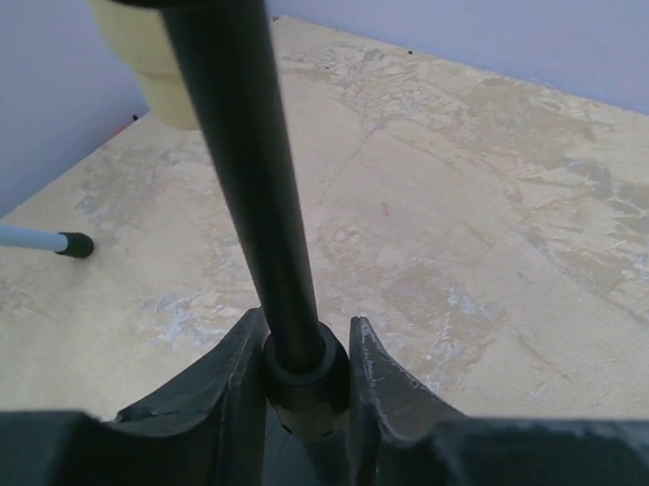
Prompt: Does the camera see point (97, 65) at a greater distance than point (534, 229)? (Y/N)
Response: Y

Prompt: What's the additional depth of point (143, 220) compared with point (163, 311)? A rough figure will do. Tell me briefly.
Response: Point (143, 220) sits deeper in the scene than point (163, 311), by 59 mm.

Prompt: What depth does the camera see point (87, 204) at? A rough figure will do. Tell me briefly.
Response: Point (87, 204) sits 403 mm from the camera.

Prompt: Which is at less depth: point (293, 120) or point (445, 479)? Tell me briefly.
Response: Weighing point (293, 120) against point (445, 479) for camera distance, the nearer is point (445, 479).

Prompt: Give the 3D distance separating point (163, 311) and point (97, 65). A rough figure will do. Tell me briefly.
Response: The straight-line distance between point (163, 311) and point (97, 65) is 266 mm.

